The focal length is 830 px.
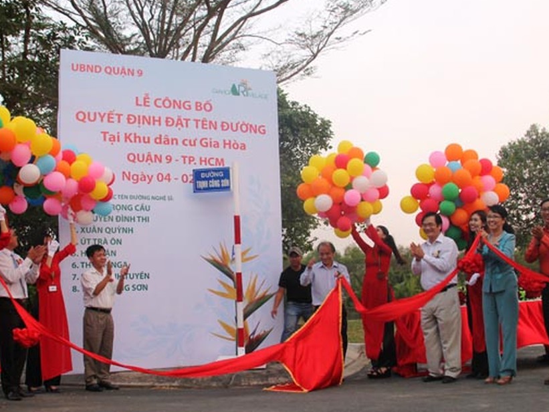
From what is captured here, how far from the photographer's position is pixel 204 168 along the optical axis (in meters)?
10.3

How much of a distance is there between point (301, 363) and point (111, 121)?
369cm

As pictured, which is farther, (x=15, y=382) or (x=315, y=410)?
(x=15, y=382)

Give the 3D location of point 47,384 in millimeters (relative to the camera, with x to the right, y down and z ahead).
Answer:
(-2425, 1914, 8783)

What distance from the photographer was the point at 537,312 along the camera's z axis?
1011cm

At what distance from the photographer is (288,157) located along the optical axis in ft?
82.7

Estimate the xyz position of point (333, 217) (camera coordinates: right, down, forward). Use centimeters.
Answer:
(69, 13, 979)

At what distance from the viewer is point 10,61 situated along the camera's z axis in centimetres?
1436

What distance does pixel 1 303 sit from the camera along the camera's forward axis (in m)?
8.05

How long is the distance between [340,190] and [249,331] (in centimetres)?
223

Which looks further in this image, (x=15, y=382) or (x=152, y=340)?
(x=152, y=340)

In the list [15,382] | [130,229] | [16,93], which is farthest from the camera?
[16,93]

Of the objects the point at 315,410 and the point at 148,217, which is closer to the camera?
the point at 315,410

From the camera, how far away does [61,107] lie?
31.1ft

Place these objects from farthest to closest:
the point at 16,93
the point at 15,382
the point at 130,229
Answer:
1. the point at 16,93
2. the point at 130,229
3. the point at 15,382

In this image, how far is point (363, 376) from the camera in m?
9.93

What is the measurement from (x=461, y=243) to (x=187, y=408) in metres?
4.37

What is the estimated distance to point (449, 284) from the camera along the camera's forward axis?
8718 millimetres

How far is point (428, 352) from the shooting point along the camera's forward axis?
28.6 feet

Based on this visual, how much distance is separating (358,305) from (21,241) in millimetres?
8693

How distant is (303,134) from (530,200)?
8.28 metres

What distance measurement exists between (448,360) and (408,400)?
1638 mm

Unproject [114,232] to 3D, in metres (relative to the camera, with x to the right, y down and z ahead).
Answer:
(-1.90, 0.31, 9.73)
